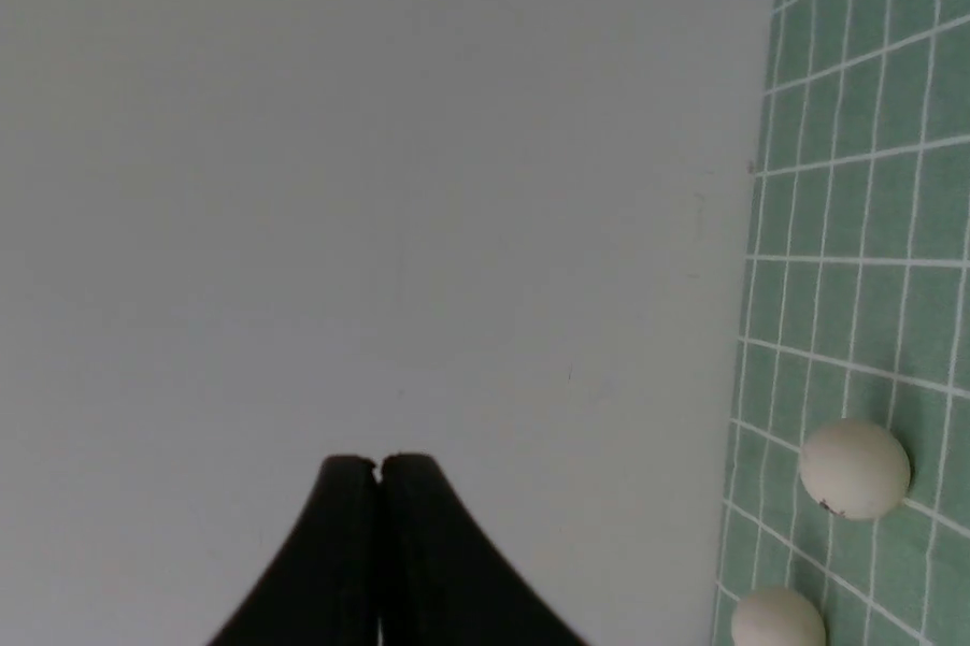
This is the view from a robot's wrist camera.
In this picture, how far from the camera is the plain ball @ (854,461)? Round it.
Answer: around 38 centimetres
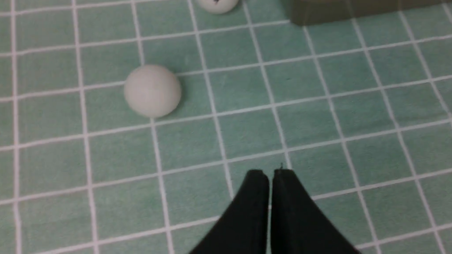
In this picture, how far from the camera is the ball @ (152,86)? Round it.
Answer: around 29 centimetres
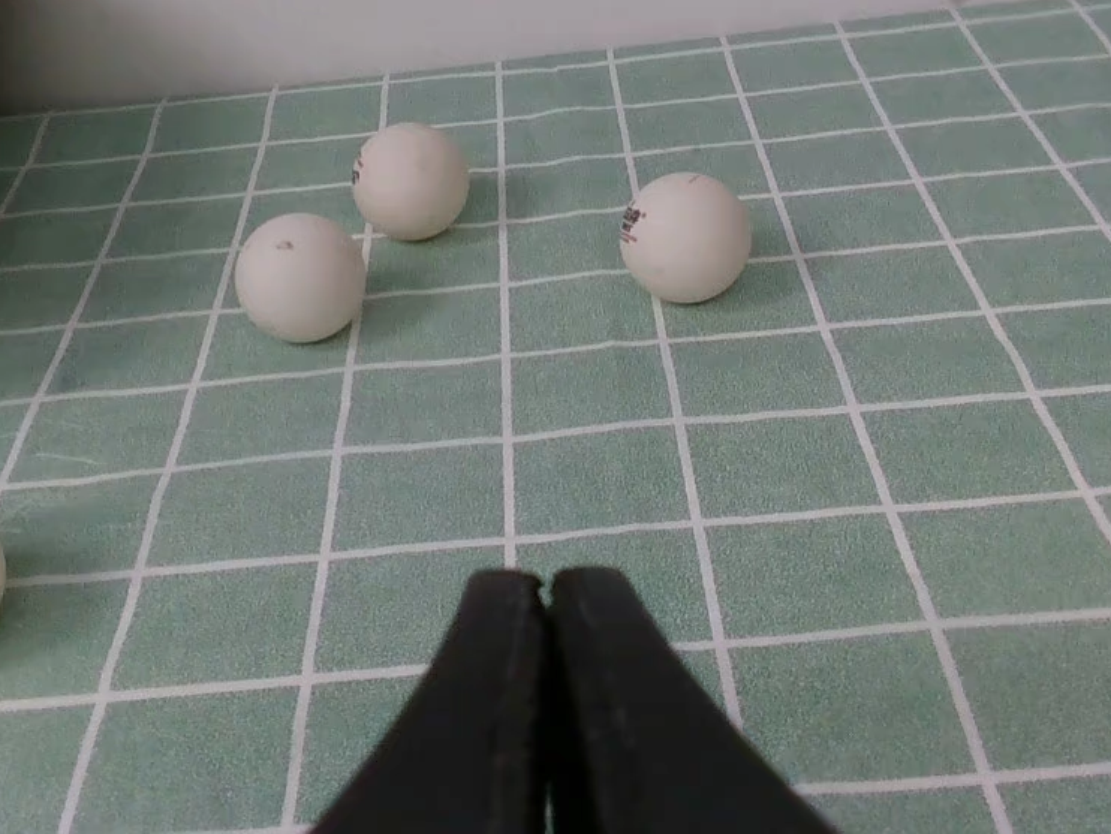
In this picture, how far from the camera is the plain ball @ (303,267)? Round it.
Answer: around 41 centimetres
